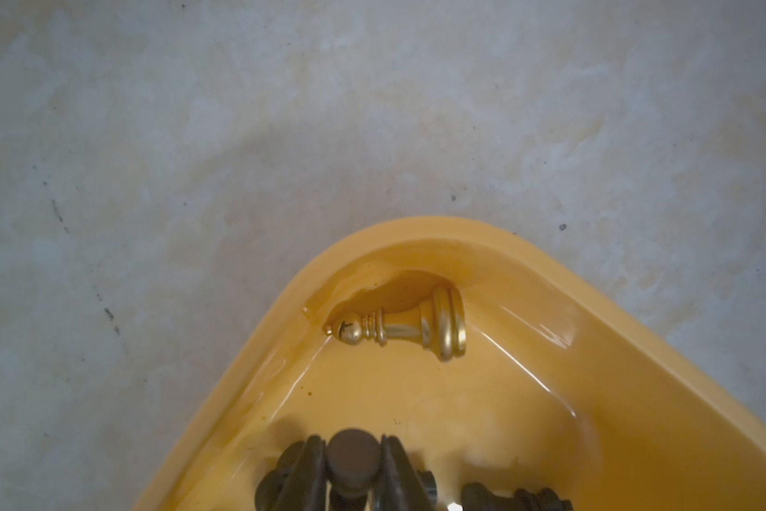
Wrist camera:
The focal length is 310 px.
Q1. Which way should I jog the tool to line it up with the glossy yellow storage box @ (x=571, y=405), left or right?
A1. Right

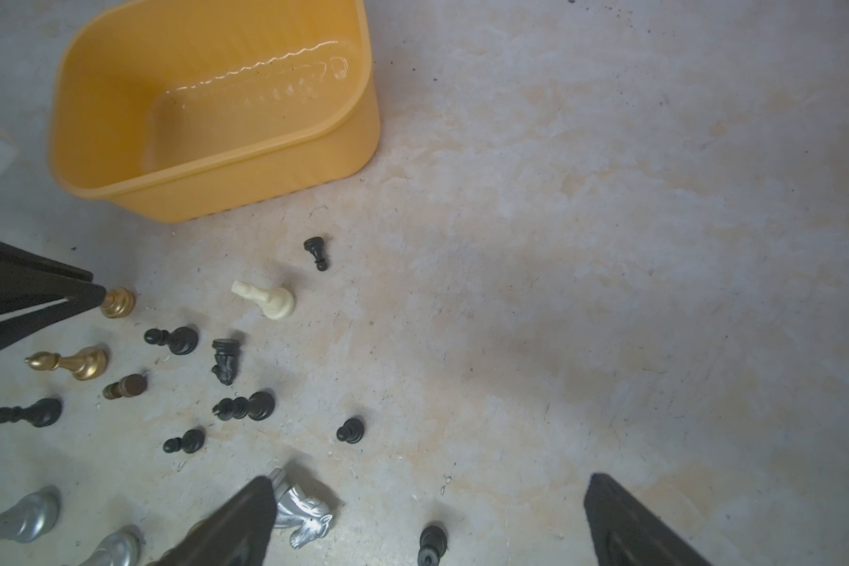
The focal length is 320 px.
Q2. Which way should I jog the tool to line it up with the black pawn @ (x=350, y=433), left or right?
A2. Left

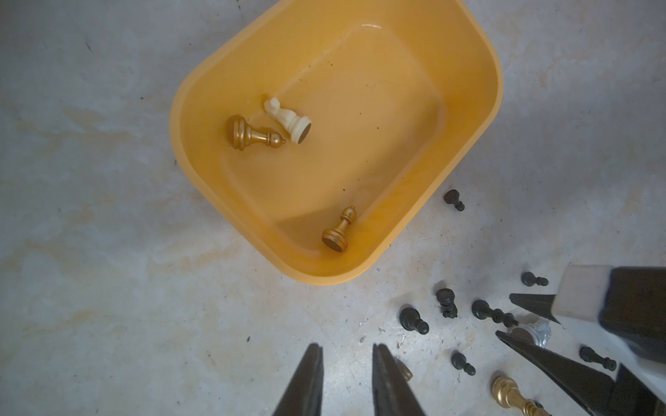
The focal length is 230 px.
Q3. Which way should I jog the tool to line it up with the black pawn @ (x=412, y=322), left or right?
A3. Right

